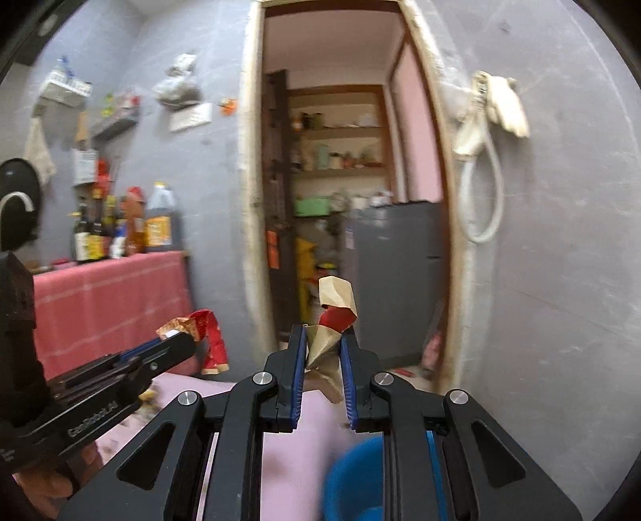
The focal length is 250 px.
For the hanging white hose seen at (481, 188) versus the red-covered counter seen at (108, 297), the deeper object is the hanging white hose.
Between the blue bin seen at (353, 477) and pixel (422, 148), the one that comes first in depth is the blue bin seen at (353, 477).
Taking depth into account, the blue bin seen at (353, 477) and the hanging white hose seen at (481, 188) are 875 mm apart.
Along the camera's viewing axis, pixel (466, 112) is 546 mm out.
The distance between the lens and pixel (325, 194) is 2012 mm.
Relative to the camera, pixel (349, 221) sits at a depth of 1143 mm.
